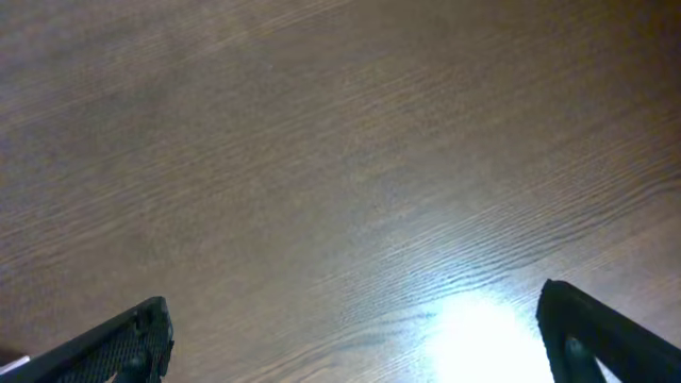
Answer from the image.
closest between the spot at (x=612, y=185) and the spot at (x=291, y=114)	spot at (x=291, y=114)
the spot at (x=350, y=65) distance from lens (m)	0.29
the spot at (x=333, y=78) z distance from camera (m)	0.29
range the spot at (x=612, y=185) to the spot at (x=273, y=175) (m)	0.32
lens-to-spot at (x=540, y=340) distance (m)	0.32
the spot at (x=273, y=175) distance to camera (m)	0.28
